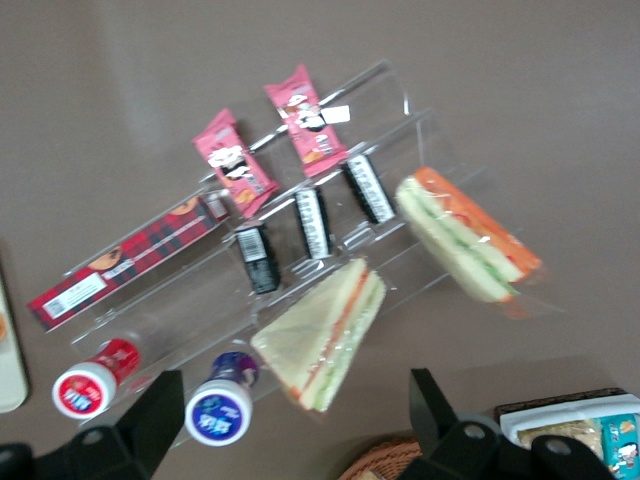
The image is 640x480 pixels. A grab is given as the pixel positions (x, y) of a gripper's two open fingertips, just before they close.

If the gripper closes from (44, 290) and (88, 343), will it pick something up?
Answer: No

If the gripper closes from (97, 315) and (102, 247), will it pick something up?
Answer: Yes

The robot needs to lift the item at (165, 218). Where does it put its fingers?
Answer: [[117, 237], [148, 282]]

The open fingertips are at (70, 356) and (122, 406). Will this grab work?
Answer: Yes

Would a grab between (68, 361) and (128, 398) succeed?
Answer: Yes

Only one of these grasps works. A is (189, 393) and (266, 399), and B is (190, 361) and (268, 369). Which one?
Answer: A

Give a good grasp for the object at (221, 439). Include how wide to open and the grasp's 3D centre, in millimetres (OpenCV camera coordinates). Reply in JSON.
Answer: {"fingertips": [[187, 387], [262, 415]], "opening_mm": 75, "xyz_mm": [-93, 151, 359]}

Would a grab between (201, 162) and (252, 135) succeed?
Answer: Yes

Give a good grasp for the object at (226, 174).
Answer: [[204, 163], [251, 137]]

